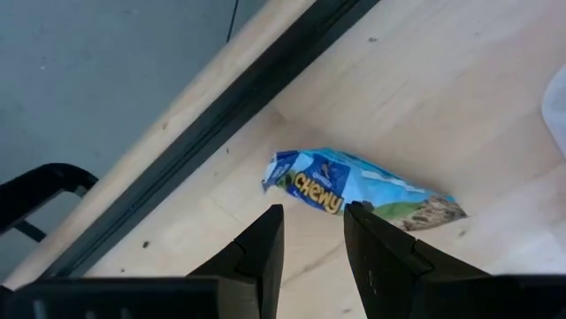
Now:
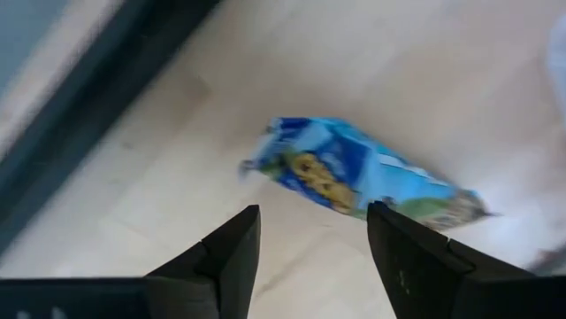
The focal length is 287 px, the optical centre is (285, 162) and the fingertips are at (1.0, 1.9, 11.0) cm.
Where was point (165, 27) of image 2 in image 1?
[268, 85]
